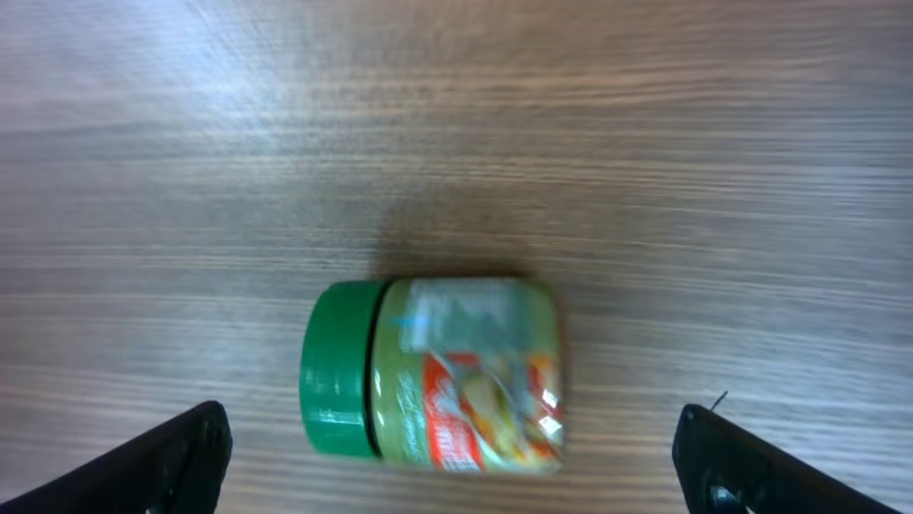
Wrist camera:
The toppled jar at [434, 374] lies at roughly 145 millimeters from the camera.
